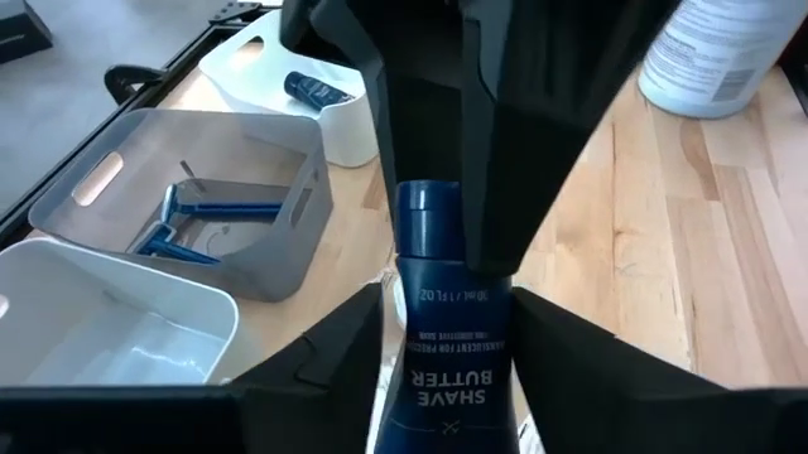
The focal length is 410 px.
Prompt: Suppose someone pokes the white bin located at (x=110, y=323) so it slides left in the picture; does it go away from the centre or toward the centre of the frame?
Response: Away from the centre

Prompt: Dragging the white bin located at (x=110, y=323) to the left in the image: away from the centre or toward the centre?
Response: Away from the centre

